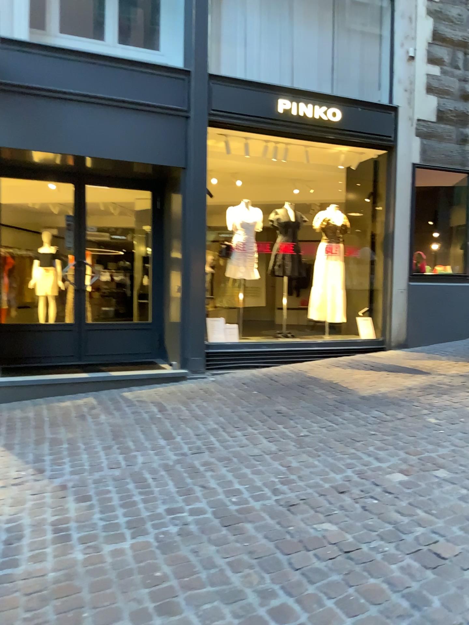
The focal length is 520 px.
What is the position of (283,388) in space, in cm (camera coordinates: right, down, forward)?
(48, 79, 497)

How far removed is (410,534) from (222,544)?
775mm

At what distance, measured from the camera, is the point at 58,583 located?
1.94 m

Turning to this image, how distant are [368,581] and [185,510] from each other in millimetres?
950

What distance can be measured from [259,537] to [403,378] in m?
3.16

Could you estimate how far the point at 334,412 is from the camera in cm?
405

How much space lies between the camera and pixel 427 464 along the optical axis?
2873 mm

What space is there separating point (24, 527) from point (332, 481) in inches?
60.1

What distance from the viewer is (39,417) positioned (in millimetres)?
4238

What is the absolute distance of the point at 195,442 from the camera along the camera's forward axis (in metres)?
3.52

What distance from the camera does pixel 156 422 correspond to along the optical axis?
4.02 meters

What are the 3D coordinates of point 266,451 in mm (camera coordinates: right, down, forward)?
(205, 916, 3264)

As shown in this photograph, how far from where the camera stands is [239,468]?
2.99 metres

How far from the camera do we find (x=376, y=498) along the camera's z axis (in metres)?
2.51

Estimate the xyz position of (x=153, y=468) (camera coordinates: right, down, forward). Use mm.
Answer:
(-466, 955, 3045)

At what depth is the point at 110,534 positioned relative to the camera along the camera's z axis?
2279 millimetres
